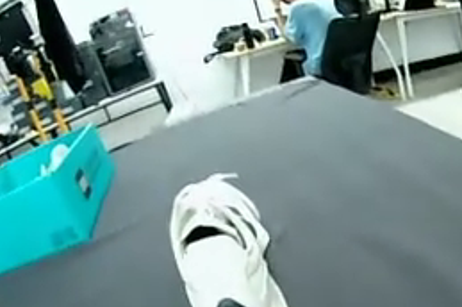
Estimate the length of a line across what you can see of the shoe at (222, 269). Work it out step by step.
True size ≈ 7.4 cm
Edge pixels: (185, 281), (263, 258)
Apparent size = sqrt((263 - 185)^2 + (281 - 258)^2) = 81 px
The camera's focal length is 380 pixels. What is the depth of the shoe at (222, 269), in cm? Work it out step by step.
Depth = focal length * true size / apparent size = 380 * 7.4 / 81 = 34.7 cm
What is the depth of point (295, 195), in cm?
56.0
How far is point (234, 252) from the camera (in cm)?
33.5
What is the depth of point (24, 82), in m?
2.24
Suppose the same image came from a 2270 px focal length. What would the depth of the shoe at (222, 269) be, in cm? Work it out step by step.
Depth = focal length * true size / apparent size = 2270 * 7.4 / 81 = 207.4 cm
